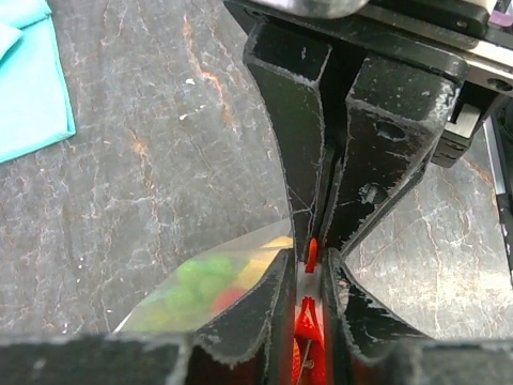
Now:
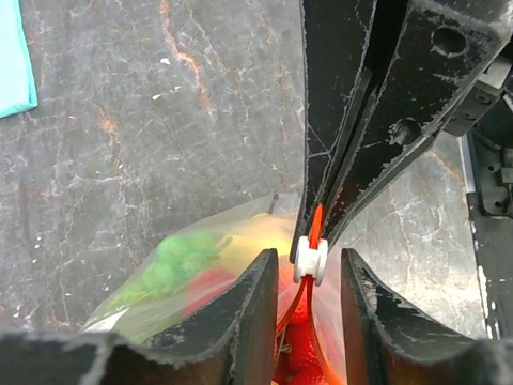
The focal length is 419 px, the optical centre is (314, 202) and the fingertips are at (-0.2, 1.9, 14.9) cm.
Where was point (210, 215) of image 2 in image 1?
[234, 235]
